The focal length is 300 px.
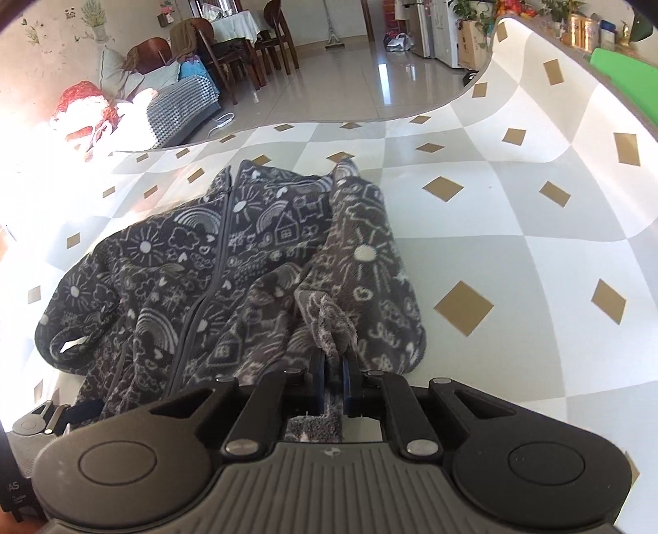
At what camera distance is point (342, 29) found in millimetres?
3278

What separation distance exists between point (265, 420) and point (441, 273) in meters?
0.26

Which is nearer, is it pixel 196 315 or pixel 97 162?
pixel 196 315

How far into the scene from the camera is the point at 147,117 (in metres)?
1.17

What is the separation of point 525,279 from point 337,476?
0.963 feet

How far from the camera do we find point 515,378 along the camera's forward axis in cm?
21.2

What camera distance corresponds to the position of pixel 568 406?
0.597 ft

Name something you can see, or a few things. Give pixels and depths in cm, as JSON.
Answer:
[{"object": "tiled floor", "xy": [370, 86], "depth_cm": 177.6}]

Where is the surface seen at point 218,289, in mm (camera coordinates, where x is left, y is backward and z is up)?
(123, -325, -4)

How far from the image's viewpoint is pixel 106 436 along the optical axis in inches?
1.93

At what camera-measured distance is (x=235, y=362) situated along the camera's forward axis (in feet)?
0.77

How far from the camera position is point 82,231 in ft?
1.96

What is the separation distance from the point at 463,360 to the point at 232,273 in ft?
0.84

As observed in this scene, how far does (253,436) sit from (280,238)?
300 mm

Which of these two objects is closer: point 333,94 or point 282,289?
point 282,289

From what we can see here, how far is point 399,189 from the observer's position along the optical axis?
0.39 m

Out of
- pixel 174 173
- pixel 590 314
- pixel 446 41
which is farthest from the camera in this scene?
pixel 446 41

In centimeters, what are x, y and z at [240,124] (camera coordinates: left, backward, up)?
(53.3, -157.9, 95.4)
